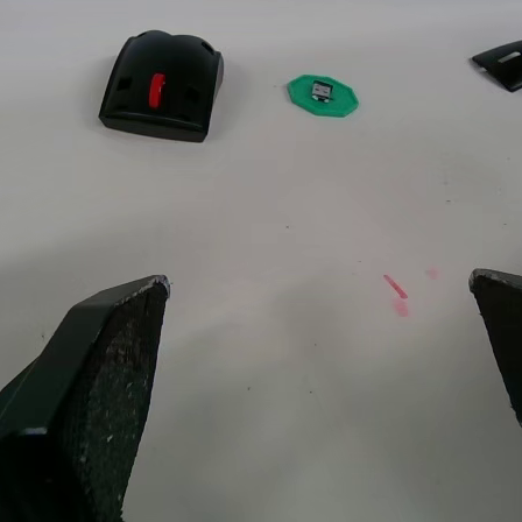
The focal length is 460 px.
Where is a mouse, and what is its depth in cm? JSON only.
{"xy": [167, 76], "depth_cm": 25.1}
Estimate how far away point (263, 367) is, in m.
0.170
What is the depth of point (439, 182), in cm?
27.2
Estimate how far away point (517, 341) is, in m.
0.086
